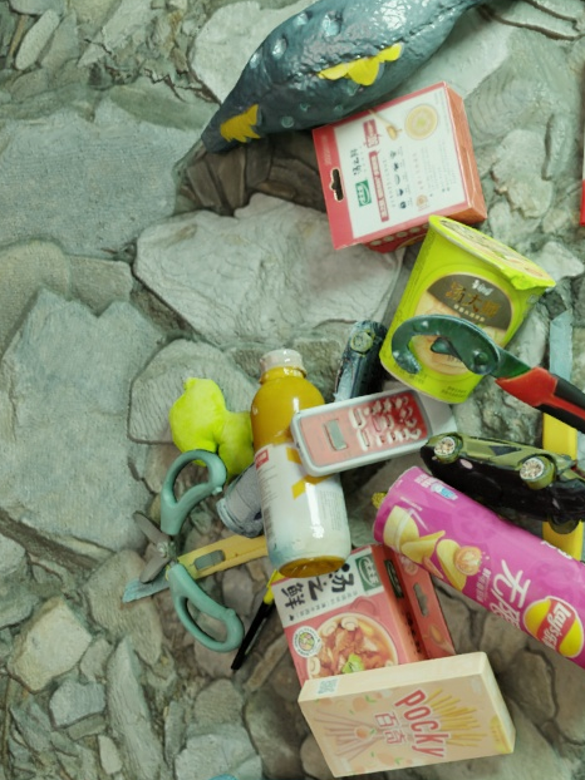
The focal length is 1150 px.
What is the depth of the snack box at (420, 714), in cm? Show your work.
Edge pixels: (310, 731), (504, 699)
Real size across the view ≈ 15.7 cm
Size in pixels = √((504 − 310)² + (731 − 699)²) = 197 px
Distance from the camera = focal length × real size / size in pixels = 1150 × 15.7 / 197 = 91.6 cm
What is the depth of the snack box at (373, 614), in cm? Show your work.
Edge pixels: (287, 642), (436, 594)
Real size across the view ≈ 13.1 cm
Size in pixels = √((436 − 287)² + (642 − 594)²) = 157 px
Distance from the camera = focal length × real size / size in pixels = 1150 × 13.1 / 157 = 96.0 cm
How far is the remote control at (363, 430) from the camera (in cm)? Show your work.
Edge pixels: (298, 451), (450, 407)
Real size across the view ≈ 12.8 cm
Size in pixels = √((450 − 298)² + (451 − 407)²) = 158 px
Distance from the camera = focal length × real size / size in pixels = 1150 × 12.8 / 158 = 93.2 cm
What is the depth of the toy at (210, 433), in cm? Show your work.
Edge pixels: (170, 407), (253, 452)
Real size across the view ≈ 8.6 cm
Size in pixels = √((253 − 170)² + (452 − 407)²) = 94 px
Distance from the camera = focal length × real size / size in pixels = 1150 × 8.6 / 94 = 105.2 cm
